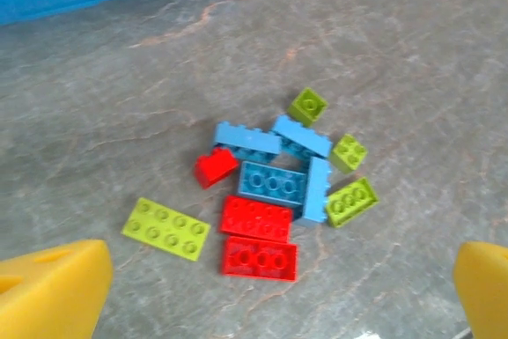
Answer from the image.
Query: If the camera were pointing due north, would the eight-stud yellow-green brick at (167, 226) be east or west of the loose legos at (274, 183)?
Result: west
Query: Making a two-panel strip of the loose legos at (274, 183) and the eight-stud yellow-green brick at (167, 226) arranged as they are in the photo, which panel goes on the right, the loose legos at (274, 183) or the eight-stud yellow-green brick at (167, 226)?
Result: the loose legos
